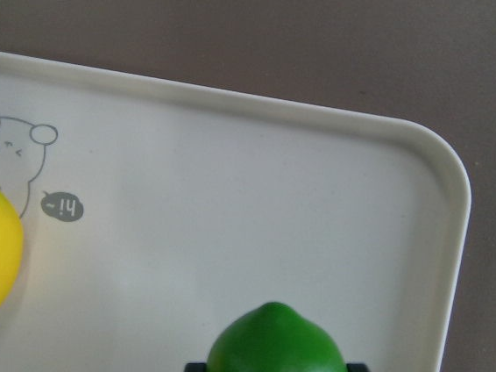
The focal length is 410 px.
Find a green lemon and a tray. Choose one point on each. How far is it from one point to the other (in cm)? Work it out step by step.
Green lemon: at (276, 340), depth ≈ 12.9 cm
Tray: at (223, 215), depth ≈ 21.1 cm
Gap across the image ≈ 3.5 cm
Depth gap = 21.1 - 12.9 = 8.2 cm
Distance = sqrt(gap across the image^2 + depth gap^2) = sqrt(3.5^2 + 8.2^2) = 8.9 cm
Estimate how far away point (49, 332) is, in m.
0.227
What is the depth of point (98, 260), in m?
0.225
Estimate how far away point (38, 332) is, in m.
0.229
